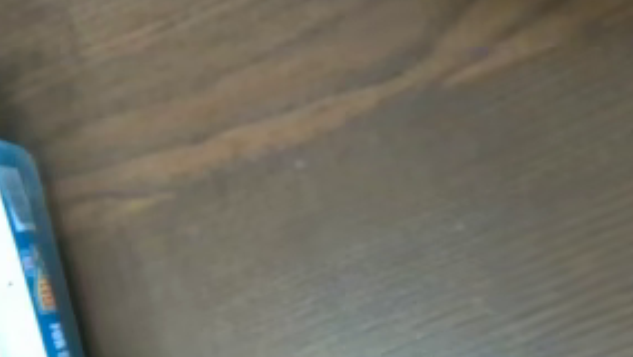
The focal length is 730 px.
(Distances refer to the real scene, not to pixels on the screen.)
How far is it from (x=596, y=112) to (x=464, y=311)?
0.11 meters

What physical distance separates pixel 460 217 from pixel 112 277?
0.564ft

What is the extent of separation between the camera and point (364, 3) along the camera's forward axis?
34.4 centimetres

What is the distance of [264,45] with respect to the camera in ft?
1.16

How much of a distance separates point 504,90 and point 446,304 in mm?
100

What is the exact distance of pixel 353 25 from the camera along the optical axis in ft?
1.13

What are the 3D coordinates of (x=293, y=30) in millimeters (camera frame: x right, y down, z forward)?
(-11, -72, 351)

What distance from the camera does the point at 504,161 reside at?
324mm

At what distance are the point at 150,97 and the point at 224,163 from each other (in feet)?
0.17

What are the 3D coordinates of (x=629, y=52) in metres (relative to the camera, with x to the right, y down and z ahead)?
(0.140, -0.056, 0.315)

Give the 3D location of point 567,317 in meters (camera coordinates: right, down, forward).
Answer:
(0.109, 0.060, 0.312)

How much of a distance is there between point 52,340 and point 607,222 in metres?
0.26

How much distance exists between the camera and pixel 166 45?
0.36 m

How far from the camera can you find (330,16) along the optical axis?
13.68 inches

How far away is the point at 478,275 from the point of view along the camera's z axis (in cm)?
32.2

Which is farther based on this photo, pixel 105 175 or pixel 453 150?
pixel 105 175

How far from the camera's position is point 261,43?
0.35 metres

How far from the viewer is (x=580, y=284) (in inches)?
12.29

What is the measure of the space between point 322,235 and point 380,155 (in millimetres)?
46

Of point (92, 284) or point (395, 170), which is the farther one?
point (92, 284)
